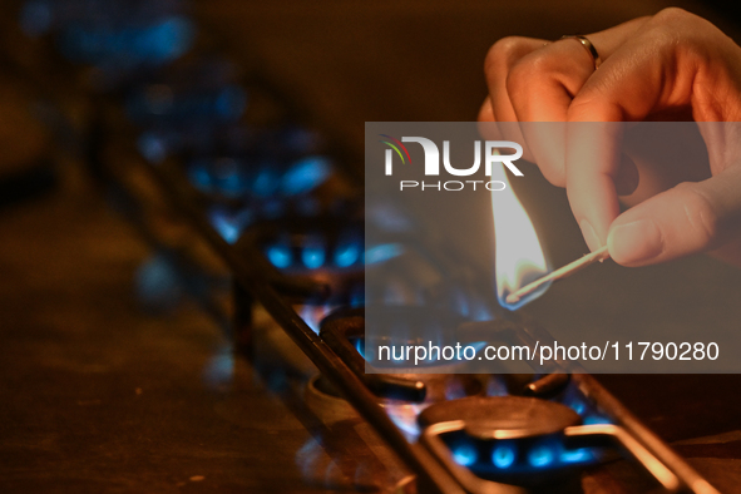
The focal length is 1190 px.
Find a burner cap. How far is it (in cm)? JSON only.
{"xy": [502, 416], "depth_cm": 50.2}
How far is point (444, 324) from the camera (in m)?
0.60
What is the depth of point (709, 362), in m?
0.63
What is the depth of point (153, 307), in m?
0.71
